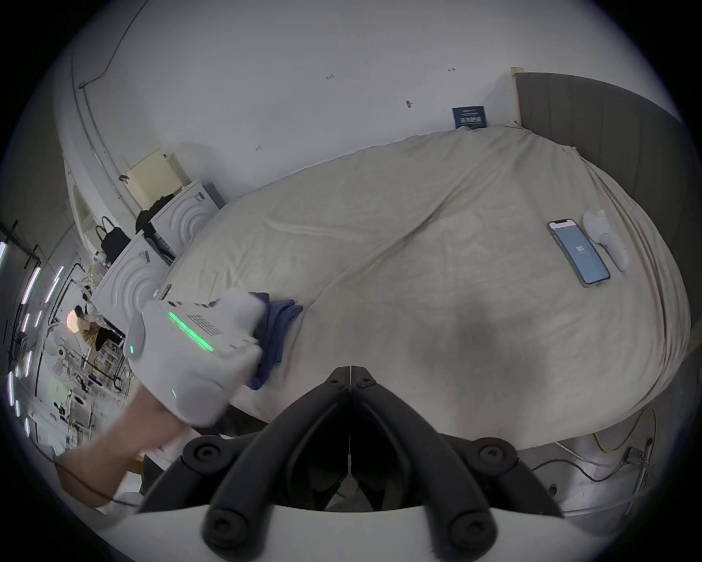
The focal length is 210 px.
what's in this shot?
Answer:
A wide fisheye view of a bed with a rumpled light sheet, with a phone lying on it, dark blue fabric at the near left edge, and a person's arm with a white handheld device beside it.
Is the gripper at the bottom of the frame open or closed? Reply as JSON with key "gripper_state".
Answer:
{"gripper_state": "closed"}
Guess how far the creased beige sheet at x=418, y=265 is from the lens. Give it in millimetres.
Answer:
Around 325 millimetres.
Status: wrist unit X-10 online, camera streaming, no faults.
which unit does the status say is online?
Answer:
The status says wrist unit X-10 is online.
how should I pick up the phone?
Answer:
Gently by its side edges, avoiding screen pressure.
